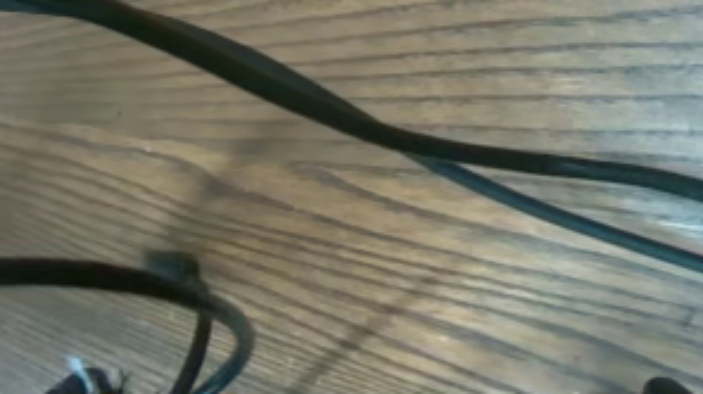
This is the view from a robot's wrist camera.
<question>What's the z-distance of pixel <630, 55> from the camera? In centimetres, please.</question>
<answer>19.6</answer>
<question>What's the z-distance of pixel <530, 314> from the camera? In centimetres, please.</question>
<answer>21.1</answer>
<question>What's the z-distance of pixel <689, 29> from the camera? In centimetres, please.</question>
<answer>18.7</answer>
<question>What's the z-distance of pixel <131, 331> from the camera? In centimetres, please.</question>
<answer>30.9</answer>
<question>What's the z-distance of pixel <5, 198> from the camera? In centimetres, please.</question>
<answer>36.5</answer>
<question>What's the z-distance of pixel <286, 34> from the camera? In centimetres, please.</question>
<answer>26.7</answer>
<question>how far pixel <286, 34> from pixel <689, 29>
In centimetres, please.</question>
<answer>13.5</answer>
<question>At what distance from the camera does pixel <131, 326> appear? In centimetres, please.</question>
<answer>30.9</answer>
